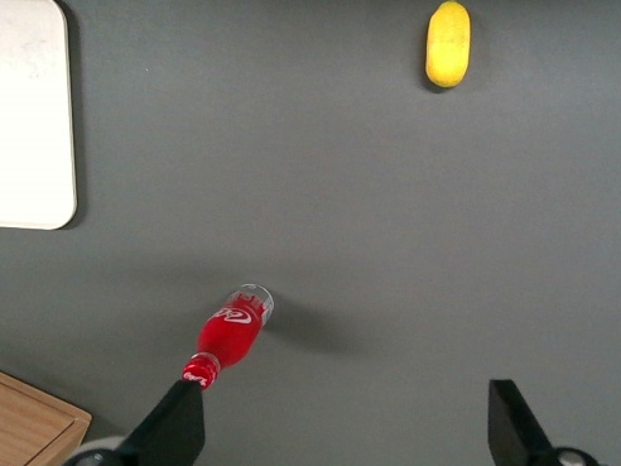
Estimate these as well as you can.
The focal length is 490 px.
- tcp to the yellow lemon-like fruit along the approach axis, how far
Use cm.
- About 37.7cm, forward only.
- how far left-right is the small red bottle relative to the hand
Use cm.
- 13.2cm left or so.
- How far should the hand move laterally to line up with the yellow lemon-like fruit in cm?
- Best guess: 8.7cm right.
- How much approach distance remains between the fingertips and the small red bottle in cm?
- Roughly 31.3cm ahead of the tips.
